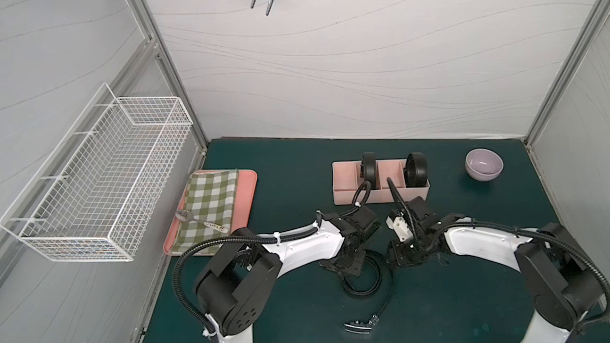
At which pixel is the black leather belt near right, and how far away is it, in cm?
(367, 170), 98.5 cm
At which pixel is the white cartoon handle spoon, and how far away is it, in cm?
(184, 215), 100.1 cm
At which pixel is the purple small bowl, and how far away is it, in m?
(481, 164), 1.138 m
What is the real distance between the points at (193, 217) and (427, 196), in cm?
70.3
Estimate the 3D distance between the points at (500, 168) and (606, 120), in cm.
29.9
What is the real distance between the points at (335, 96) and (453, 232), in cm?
64.0
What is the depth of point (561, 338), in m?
0.547
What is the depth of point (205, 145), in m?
1.242
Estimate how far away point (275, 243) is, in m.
0.533
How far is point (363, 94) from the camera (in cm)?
113.3
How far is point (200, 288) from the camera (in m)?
0.500
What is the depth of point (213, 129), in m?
1.225
